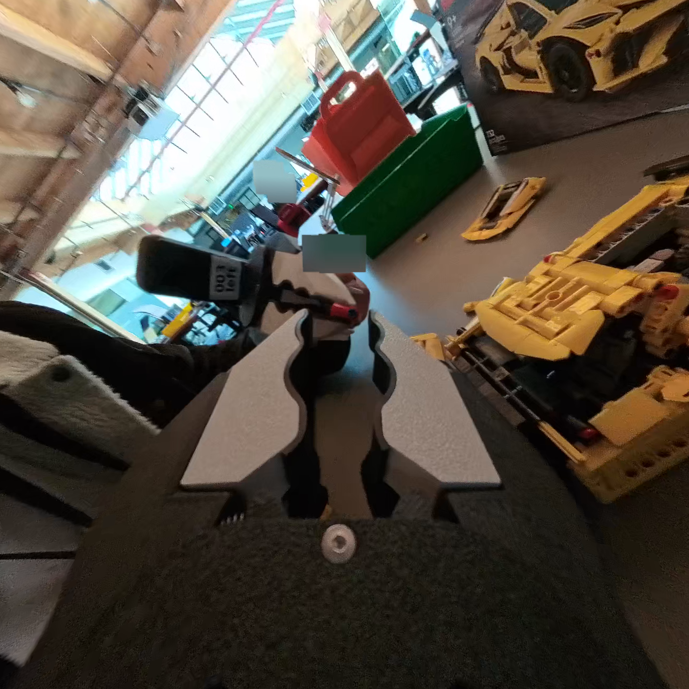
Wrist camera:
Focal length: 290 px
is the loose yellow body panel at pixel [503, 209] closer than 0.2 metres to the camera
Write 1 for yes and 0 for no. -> 0
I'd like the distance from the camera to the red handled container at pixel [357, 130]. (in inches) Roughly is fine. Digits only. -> 38
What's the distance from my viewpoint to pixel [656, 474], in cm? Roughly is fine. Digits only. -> 13
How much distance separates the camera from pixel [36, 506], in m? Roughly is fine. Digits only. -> 0.25
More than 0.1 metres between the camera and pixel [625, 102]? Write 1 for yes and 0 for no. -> 1
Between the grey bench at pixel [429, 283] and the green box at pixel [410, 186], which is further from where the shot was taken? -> green box
